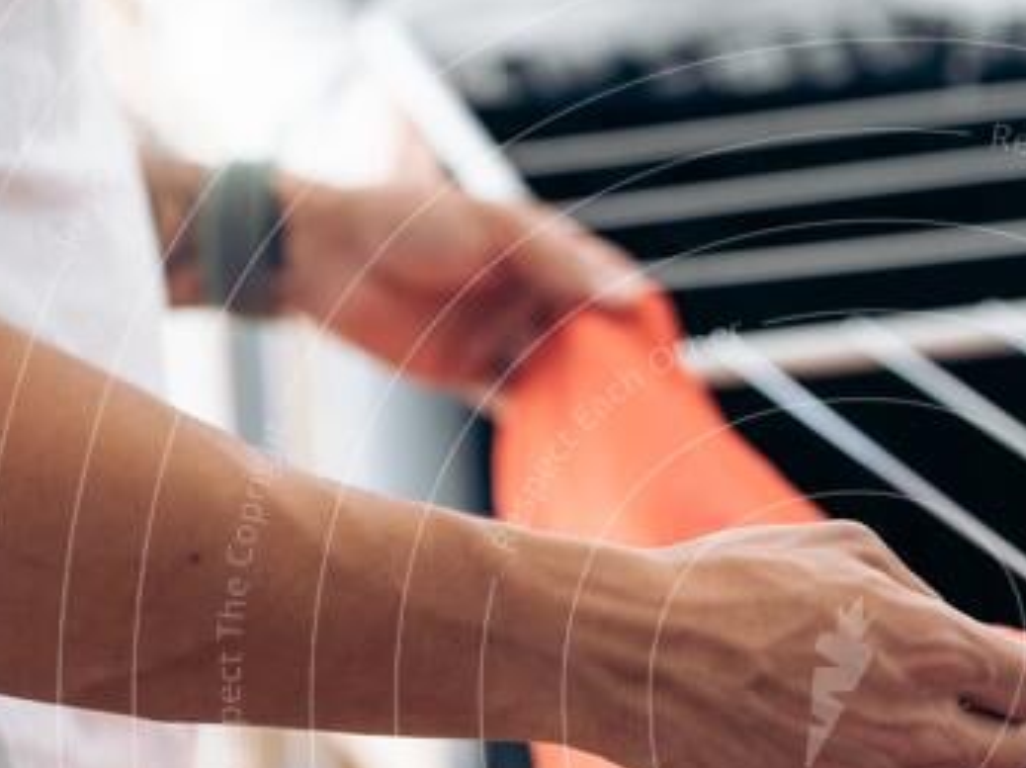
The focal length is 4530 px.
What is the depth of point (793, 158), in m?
2.70
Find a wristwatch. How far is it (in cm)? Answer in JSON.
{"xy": [241, 241], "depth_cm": 204.8}
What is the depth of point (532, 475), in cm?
204.6
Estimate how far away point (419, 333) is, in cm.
206.8
